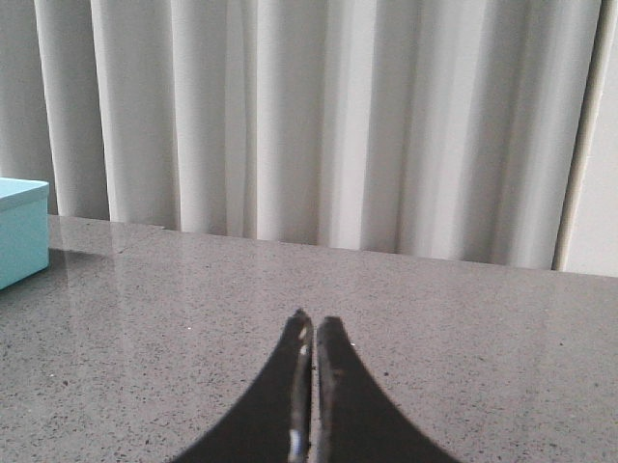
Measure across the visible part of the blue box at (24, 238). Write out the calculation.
Real size ≈ 11.5 cm
Opposite edges: (24, 180), (24, 277)
Size in the image = 277 − 180 = 97 px
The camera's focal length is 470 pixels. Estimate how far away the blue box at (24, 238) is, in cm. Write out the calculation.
Distance = focal length × real size ÷ size in the image = 470 × 11.5 ÷ 97 = 55.7 cm
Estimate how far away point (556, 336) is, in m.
0.464
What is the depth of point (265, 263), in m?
0.615
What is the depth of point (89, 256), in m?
0.618
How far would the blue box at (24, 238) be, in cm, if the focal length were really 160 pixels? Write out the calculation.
Distance = focal length × real size ÷ size in the image = 160 × 11.5 ÷ 97 = 19.0 cm
